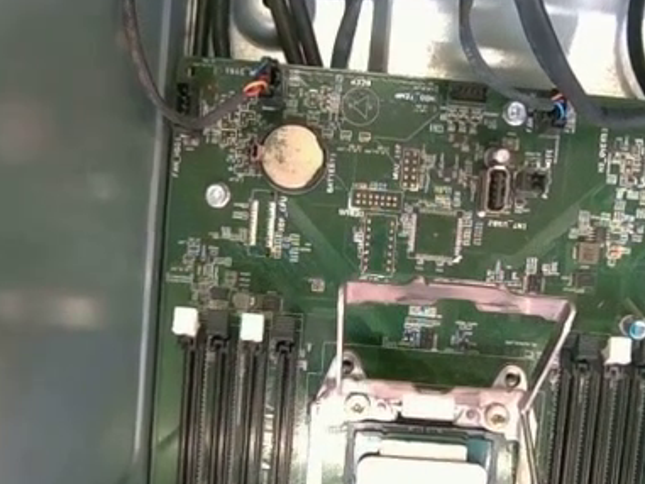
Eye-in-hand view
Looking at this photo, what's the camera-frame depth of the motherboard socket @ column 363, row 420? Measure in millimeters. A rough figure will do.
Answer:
about 219 millimetres
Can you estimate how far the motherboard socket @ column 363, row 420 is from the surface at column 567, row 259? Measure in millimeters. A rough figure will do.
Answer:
about 87 millimetres
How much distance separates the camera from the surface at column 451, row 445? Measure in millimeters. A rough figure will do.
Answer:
about 214 millimetres
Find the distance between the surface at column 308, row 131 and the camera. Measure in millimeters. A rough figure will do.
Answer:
about 219 millimetres
